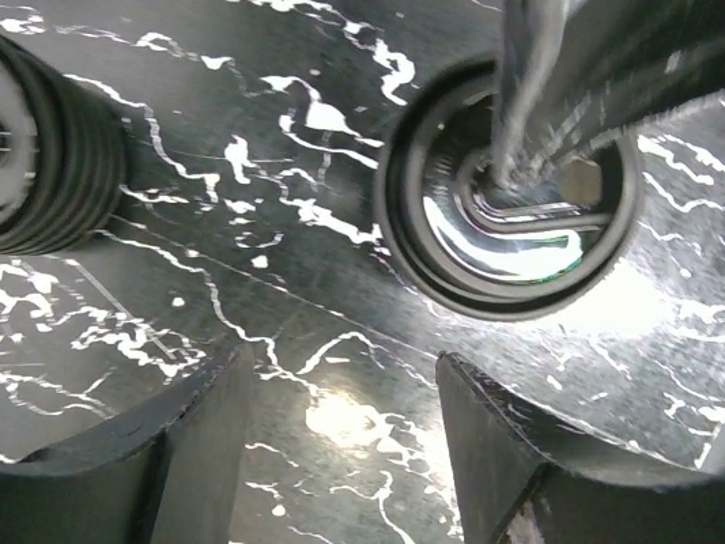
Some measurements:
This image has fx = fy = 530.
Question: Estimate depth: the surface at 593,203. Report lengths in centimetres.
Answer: Maybe 16.6 cm.

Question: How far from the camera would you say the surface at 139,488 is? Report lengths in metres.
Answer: Somewhere near 0.067 m.

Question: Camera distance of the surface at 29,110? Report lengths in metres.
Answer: Looks like 0.191 m.

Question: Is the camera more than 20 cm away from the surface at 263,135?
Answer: yep

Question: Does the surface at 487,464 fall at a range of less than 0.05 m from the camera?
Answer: nope

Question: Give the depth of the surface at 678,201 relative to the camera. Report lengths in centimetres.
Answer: 27.0 cm from the camera.

